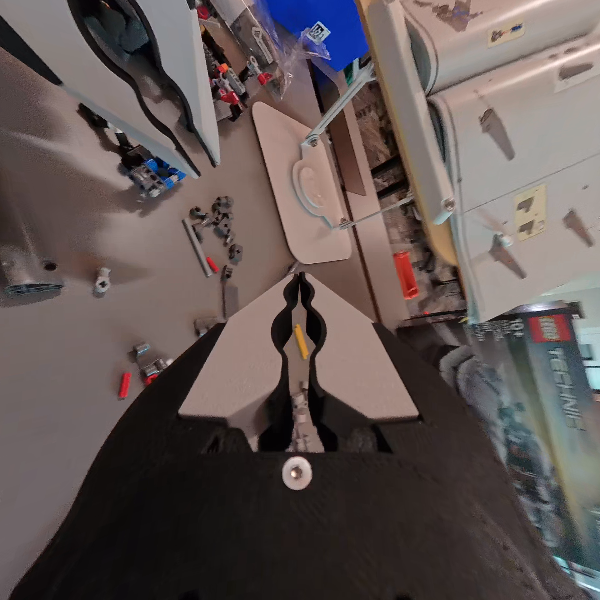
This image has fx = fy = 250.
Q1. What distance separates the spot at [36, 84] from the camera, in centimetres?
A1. 17.0cm.

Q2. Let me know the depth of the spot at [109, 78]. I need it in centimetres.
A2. 10.8cm.

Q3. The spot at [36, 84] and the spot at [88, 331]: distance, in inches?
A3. 6.7in.

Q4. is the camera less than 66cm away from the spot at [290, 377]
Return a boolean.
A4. True

